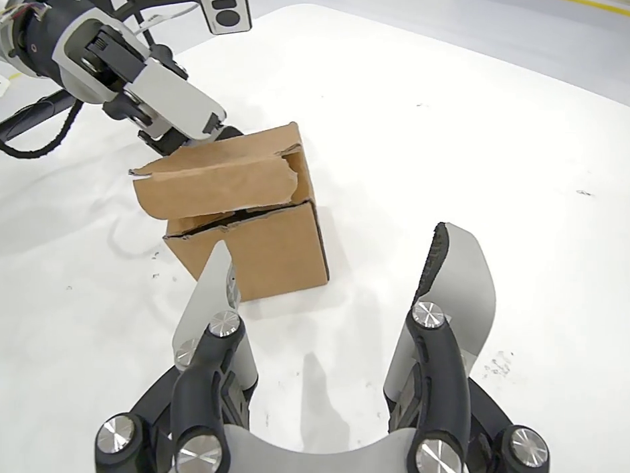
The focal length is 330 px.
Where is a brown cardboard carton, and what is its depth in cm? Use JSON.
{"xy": [245, 191], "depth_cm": 15.3}
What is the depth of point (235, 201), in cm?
15.5
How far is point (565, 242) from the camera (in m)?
0.232
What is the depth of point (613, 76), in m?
1.388
